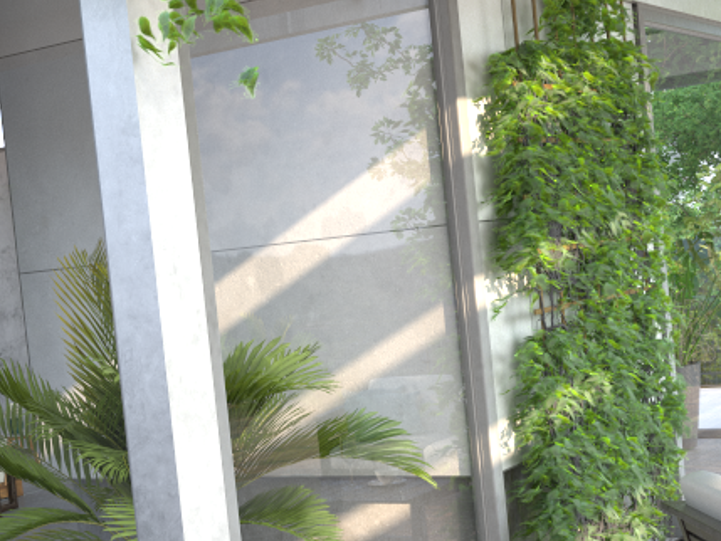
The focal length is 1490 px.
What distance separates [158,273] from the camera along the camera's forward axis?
384 centimetres

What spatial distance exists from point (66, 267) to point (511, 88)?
2.12 metres

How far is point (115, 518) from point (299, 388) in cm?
74

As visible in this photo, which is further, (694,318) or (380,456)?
(694,318)

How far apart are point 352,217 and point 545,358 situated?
3.81 feet

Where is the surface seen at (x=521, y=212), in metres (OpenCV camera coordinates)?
(0.59, -0.21, 5.61)

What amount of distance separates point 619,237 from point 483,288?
113 centimetres

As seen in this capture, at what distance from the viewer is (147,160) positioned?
12.6ft

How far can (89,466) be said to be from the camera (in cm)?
410

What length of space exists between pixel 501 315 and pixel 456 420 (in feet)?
1.81

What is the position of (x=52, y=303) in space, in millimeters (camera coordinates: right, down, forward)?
(-863, 90, 4129)

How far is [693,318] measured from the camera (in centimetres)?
786

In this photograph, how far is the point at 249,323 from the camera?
4294 mm

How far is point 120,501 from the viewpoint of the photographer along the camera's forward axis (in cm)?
406

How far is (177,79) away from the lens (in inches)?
157

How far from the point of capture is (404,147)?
5.23m

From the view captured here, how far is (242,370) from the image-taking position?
4243 millimetres

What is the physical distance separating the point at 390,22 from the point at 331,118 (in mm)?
581

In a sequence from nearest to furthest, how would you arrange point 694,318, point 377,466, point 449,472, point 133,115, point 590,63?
1. point 133,115
2. point 377,466
3. point 449,472
4. point 590,63
5. point 694,318

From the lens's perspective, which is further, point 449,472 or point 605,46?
point 605,46

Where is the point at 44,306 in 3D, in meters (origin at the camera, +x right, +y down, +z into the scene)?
(-0.89, 0.10, 4.15)

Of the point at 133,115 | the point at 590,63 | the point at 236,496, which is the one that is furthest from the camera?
the point at 590,63
